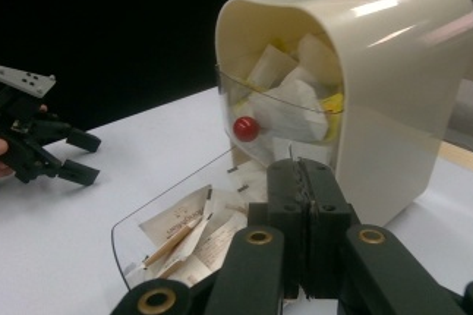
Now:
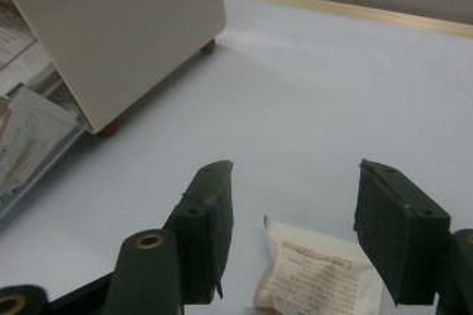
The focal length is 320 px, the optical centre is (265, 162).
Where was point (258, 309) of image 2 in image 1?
out of view
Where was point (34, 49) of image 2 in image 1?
hidden
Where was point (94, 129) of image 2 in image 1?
hidden
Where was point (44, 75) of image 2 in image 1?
hidden
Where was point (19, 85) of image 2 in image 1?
hidden
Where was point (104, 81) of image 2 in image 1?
hidden
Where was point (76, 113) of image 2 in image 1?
hidden
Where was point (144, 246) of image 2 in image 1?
on the gripper
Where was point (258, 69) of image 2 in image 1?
[452, 239]
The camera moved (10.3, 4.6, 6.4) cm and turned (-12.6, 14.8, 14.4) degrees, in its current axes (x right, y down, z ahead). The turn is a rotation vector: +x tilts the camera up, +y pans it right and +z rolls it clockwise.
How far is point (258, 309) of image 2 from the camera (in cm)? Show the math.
Match in image 1: out of view, so can't triangulate
Estimated depth ≈ 14.7 cm
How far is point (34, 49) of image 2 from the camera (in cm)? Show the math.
Match in image 1: hidden, so can't triangulate
Estimated depth ≈ 17.1 cm
